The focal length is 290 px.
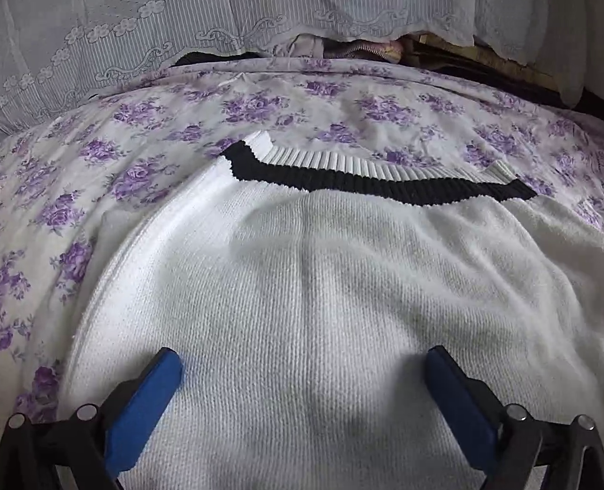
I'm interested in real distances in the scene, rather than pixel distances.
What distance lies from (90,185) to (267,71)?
289 millimetres

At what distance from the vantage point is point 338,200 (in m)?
0.163

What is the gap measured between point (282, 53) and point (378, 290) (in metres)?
0.520

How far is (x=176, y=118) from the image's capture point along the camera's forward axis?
0.314 metres

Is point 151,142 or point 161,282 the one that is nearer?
point 161,282

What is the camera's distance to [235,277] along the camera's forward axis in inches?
5.15

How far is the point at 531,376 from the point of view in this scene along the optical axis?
0.089m

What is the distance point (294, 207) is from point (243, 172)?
5.0cm

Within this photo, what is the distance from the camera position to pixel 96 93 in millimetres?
447

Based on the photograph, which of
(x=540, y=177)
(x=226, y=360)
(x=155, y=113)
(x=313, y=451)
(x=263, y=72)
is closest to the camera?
(x=313, y=451)

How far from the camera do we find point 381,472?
0.076 metres

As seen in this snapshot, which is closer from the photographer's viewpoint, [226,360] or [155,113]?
[226,360]

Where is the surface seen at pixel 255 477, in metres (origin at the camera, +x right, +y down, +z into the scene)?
(-0.016, 0.080, 0.076)

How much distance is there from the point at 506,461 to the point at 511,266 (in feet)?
0.411

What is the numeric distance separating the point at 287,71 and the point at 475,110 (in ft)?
0.900

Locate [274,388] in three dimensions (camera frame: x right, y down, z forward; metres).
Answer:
(-0.010, 0.053, 0.099)

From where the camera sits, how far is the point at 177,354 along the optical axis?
10.5 centimetres

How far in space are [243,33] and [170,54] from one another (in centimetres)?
15.0

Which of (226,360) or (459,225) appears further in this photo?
(459,225)

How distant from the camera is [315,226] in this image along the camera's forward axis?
154 mm

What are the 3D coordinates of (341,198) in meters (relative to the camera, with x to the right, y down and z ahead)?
(0.022, -0.027, 0.164)

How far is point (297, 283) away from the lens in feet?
0.418

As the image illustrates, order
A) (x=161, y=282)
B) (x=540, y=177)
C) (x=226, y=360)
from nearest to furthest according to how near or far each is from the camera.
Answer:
(x=226, y=360) → (x=161, y=282) → (x=540, y=177)
